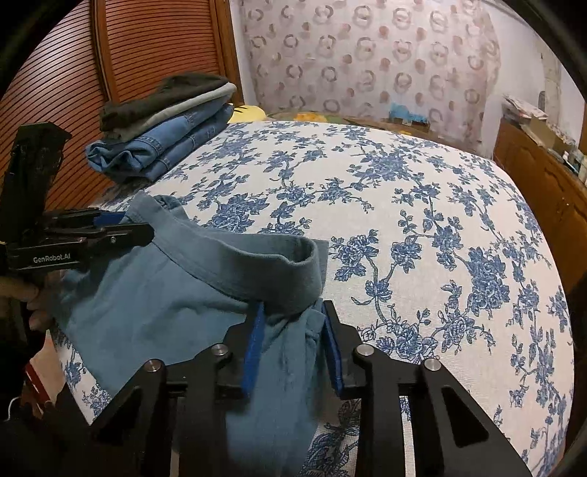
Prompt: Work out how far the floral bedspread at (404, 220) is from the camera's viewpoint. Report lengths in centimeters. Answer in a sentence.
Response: Measured from the camera, the floral bedspread at (404, 220) is 18.3 cm away.

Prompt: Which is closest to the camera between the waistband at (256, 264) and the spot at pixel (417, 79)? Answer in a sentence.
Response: Checking the waistband at (256, 264) against the spot at pixel (417, 79), the one with less depth is the waistband at (256, 264).

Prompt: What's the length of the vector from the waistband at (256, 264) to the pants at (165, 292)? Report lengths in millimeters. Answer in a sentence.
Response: The real-world distance between the waistband at (256, 264) and the pants at (165, 292) is approximately 72 mm.

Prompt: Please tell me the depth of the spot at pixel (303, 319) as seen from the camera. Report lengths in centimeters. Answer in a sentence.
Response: From where the picture was taken, the spot at pixel (303, 319) is about 11.9 cm away.

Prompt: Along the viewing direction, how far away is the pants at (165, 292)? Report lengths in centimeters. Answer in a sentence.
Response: From the viewpoint of this photo, the pants at (165, 292) is 13.6 cm away.

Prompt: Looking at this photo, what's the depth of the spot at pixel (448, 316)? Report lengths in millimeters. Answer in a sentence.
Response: The spot at pixel (448, 316) appears at a camera distance of 122 mm.

